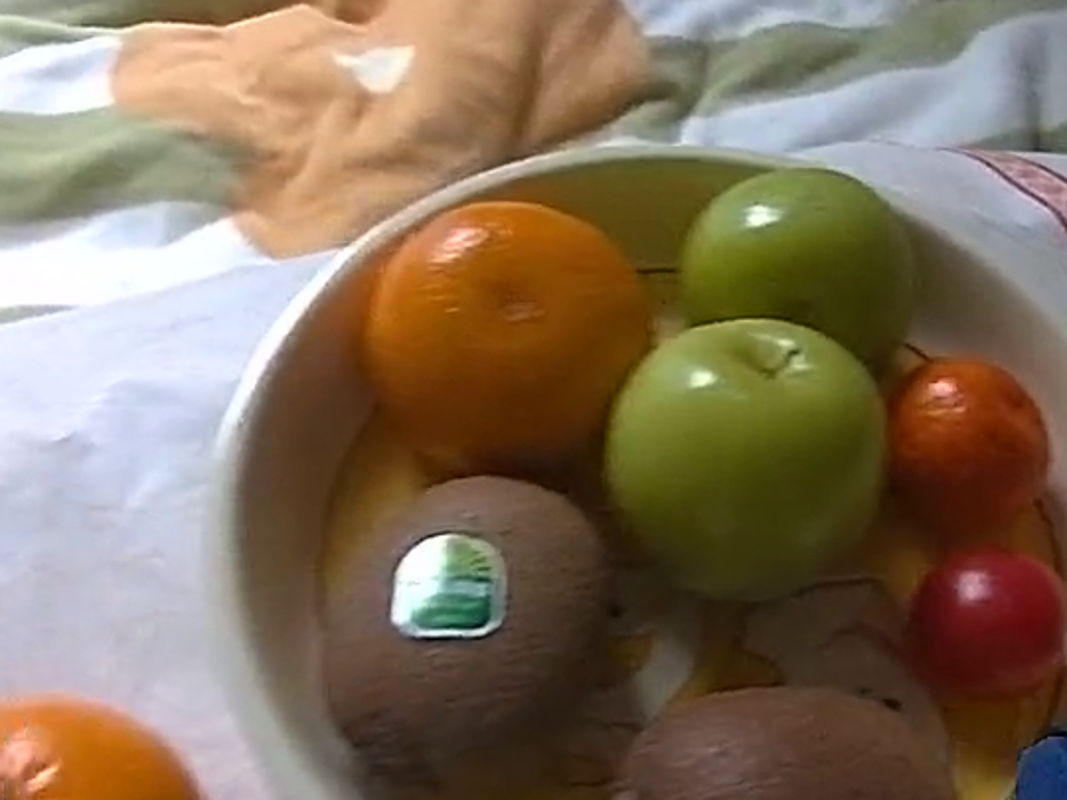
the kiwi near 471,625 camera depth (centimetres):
20.0
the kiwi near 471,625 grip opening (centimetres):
5.9
